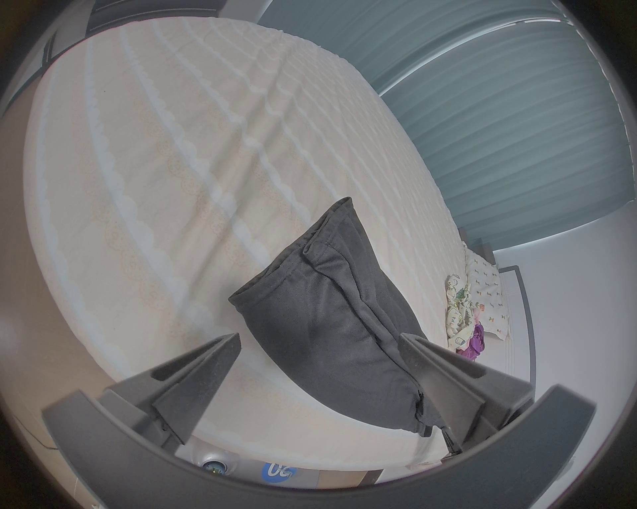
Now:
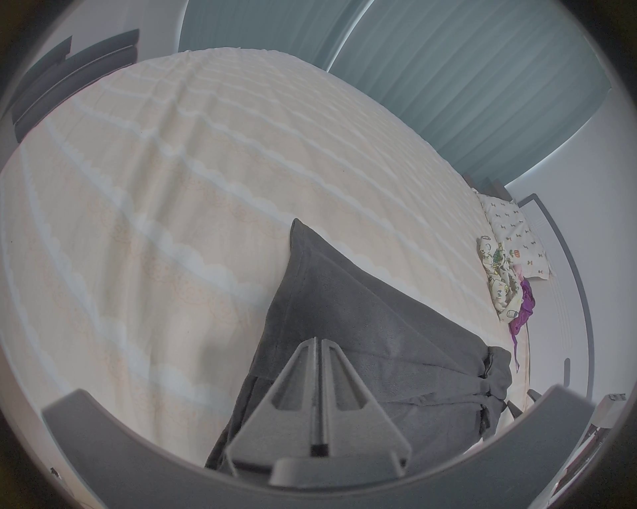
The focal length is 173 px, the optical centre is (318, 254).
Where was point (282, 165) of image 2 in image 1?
[333, 155]
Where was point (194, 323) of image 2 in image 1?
[266, 208]
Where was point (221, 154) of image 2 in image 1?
[300, 130]
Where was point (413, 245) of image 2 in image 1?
[395, 243]
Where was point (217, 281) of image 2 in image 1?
[285, 194]
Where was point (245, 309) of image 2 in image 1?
[295, 216]
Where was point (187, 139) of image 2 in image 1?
[282, 108]
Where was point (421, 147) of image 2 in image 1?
[430, 189]
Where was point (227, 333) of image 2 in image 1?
[283, 222]
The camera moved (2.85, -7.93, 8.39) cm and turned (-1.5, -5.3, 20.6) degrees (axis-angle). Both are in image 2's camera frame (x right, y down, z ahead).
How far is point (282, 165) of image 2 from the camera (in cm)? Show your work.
In image 1: (333, 155)
Lens distortion: too large to triangulate
Depth ≈ 18.5 cm
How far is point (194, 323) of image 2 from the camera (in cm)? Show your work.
In image 1: (266, 208)
Lens distortion: too large to triangulate
Depth ≈ 9.4 cm
